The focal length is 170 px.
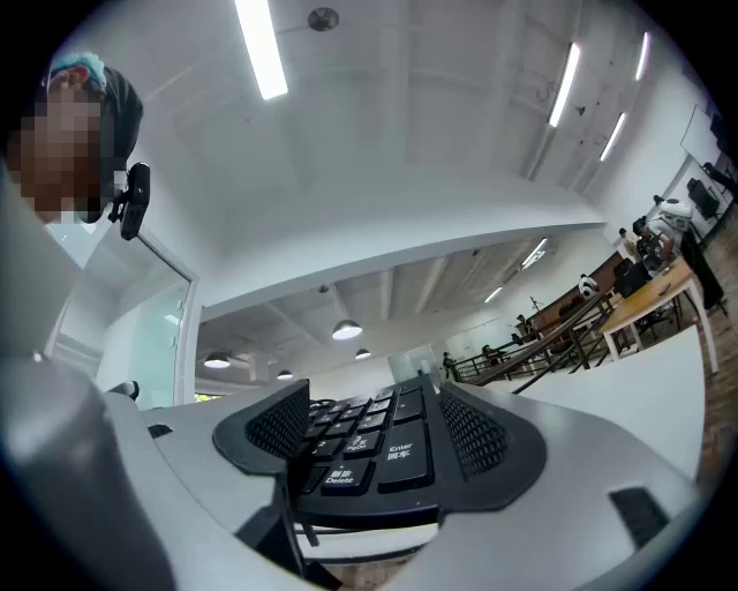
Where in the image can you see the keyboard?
(398, 444)

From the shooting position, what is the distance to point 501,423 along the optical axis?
3.9 centimetres
